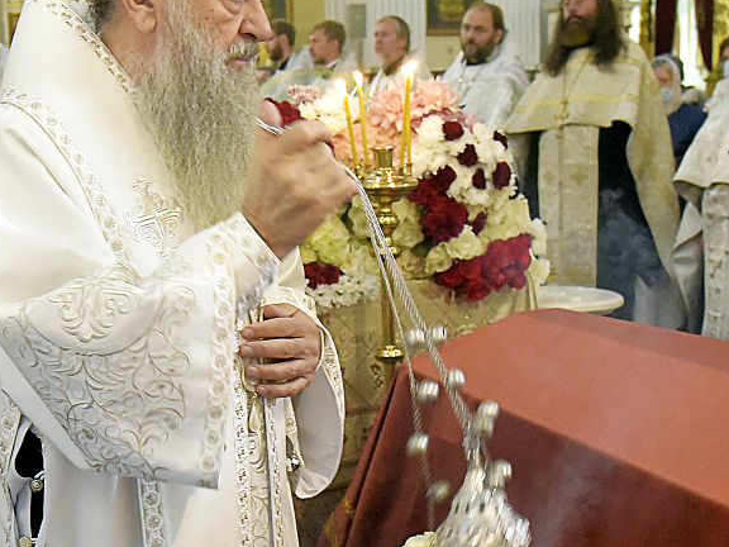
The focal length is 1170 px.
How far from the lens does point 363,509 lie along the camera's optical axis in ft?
8.80

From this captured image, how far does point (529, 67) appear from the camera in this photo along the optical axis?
1166cm

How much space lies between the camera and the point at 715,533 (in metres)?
1.70

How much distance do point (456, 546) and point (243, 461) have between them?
34 cm

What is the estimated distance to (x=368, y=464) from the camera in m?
2.72

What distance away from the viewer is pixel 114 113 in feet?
5.50

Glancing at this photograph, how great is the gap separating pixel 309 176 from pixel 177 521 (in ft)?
1.62

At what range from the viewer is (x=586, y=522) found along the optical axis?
1.96 metres

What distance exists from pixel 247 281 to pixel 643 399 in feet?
3.05

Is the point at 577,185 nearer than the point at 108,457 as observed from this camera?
No

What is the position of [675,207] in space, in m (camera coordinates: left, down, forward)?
(-1.66, -0.35, 6.14)

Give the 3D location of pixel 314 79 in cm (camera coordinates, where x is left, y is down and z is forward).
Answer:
(42, -165, 990)

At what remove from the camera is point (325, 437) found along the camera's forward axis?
1.94m

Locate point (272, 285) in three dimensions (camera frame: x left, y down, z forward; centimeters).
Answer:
(13, 2, 164)

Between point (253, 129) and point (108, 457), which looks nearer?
point (108, 457)

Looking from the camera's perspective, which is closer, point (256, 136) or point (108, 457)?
point (108, 457)

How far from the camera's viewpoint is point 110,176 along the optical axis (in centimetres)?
163

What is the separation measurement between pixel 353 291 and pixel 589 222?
132 inches

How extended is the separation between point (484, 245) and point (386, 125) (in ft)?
1.42

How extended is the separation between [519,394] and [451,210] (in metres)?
0.97

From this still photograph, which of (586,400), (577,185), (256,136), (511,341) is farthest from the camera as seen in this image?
(577,185)

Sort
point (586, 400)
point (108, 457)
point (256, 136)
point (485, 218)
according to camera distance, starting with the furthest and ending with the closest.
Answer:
point (485, 218) → point (586, 400) → point (256, 136) → point (108, 457)

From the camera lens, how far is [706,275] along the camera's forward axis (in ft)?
18.8
